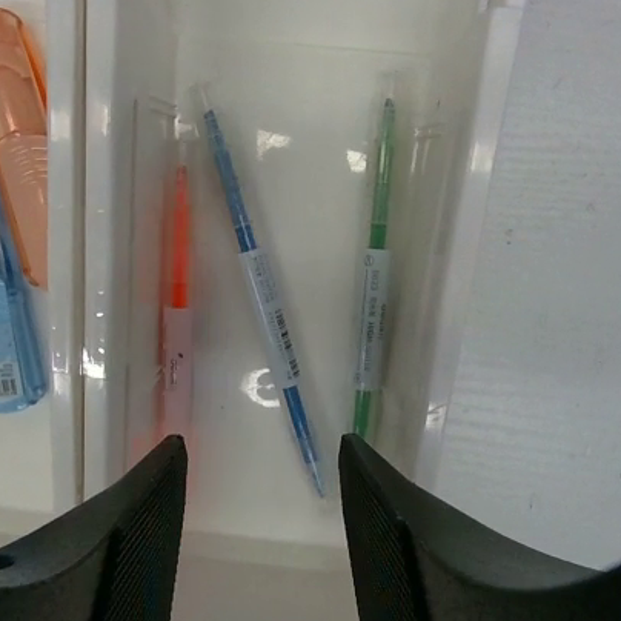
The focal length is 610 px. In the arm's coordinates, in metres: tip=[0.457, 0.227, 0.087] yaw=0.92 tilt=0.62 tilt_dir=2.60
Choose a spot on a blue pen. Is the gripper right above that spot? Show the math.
Blue pen: pixel (268, 306)
Spot straight below the gripper: (279, 363)
Error right in the image ≈ -0.004 m
Error up in the image ≈ 0.020 m
Image right, in the arm's axes = (cos(yaw), sin(yaw)) = (cos(0.92), sin(0.92)) = (0.606, 0.796)
Image up, in the arm's axes = (-sin(yaw), cos(yaw)) = (-0.796, 0.606)
Move = error right * image right + error up * image up = -0.004 * (0.606, 0.796) + 0.020 * (-0.796, 0.606) = (-0.018, 0.009) m
Target = tip + move = (0.457, 0.227) + (-0.018, 0.009) = (0.439, 0.236) m
Length of the move = sqrt((-0.018)^2 + 0.009^2) = 0.02012 m
Lined up (within 0.02 m)? 0.02012 >= 0.02, so no
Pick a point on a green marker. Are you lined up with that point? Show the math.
Green marker: pixel (377, 259)
Spot straight below the gripper: (279, 363)
Error right in the image ≈ 0.032 m
Error up in the image ≈ 0.037 m
Image right, in the arm's axes = (cos(yaw), sin(yaw)) = (cos(0.92), sin(0.92)) = (0.606, 0.796)
Image up, in the arm's axes = (-sin(yaw), cos(yaw)) = (-0.796, 0.606)
Move = error right * image right + error up * image up = 0.032 * (0.606, 0.796) + 0.037 * (-0.796, 0.606) = (-0.010, 0.048) m
Target = tip + move = (0.457, 0.227) + (-0.010, 0.048) = (0.447, 0.275) m
Length of the move = sqrt((-0.010)^2 + 0.048^2) = 0.049 m
Lined up (within 0.02 m)? 0.049 >= 0.02, so no
